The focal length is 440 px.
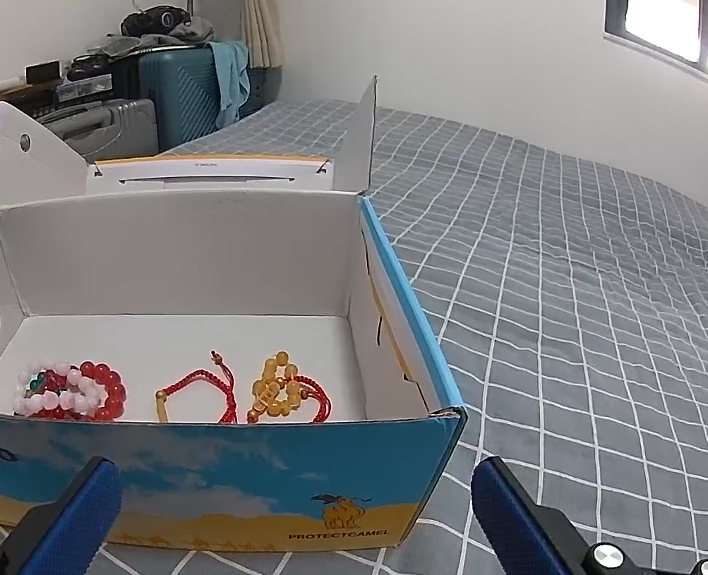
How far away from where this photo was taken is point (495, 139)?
43.17 inches

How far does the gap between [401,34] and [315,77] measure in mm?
312

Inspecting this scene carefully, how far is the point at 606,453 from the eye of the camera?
0.281 metres

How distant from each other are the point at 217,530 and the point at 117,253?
25.2cm

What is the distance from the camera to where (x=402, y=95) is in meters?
1.210

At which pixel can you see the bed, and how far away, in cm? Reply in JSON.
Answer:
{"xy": [608, 341], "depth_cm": 42.8}

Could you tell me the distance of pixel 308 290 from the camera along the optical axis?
0.378 metres

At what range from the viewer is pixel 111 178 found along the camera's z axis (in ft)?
1.687

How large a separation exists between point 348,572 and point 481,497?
0.466 ft

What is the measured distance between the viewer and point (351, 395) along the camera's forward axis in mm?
315

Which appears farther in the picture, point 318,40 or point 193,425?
point 318,40

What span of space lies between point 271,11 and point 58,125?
741 mm

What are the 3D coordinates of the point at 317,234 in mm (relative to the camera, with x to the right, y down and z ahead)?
(-29, -43, 353)

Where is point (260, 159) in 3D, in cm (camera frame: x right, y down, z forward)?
(-12.0, -17.3, 55.6)

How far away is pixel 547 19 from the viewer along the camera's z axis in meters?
0.949

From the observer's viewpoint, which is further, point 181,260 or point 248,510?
point 181,260

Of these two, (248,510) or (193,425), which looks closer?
(193,425)

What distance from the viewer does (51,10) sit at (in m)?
0.728
